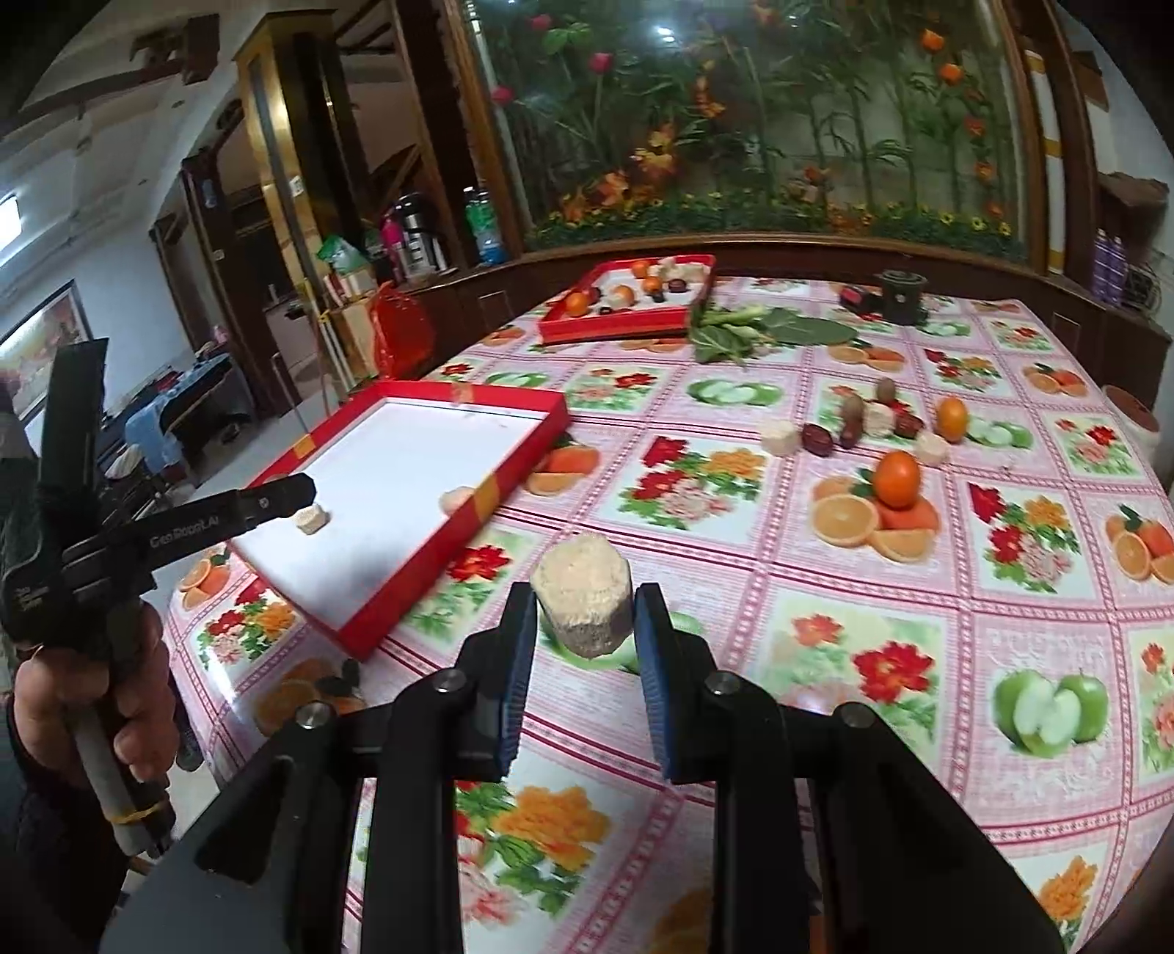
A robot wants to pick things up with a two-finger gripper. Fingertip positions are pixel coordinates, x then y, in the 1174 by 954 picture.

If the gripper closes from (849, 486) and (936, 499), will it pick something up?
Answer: Yes

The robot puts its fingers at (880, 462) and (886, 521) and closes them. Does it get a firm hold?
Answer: Yes

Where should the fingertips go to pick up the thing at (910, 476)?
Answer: [[855, 476], [931, 504]]

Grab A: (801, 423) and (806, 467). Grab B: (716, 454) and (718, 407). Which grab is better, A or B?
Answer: A

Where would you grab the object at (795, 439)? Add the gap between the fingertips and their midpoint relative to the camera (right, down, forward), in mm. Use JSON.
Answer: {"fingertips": [[778, 416], [805, 470]], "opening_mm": 68, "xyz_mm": [148, -30, 296]}

